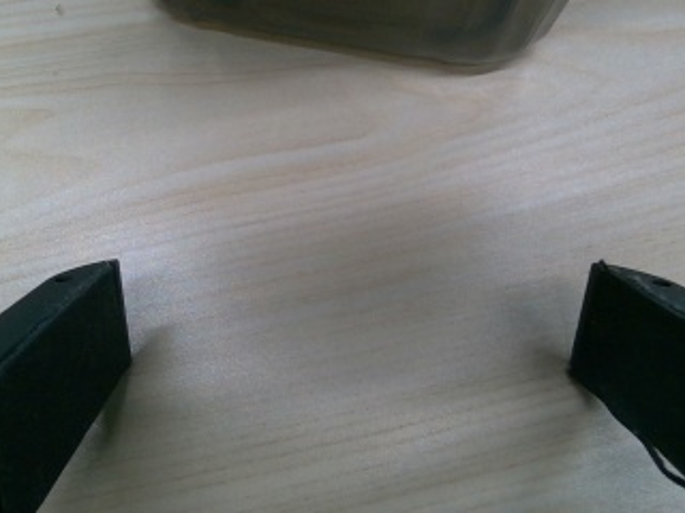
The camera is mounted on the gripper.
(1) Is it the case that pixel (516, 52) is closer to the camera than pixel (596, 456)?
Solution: nope
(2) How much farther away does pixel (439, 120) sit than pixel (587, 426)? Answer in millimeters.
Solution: about 29 millimetres
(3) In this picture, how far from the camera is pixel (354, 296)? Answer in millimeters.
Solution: about 110 millimetres
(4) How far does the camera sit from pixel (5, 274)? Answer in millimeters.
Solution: about 105 millimetres
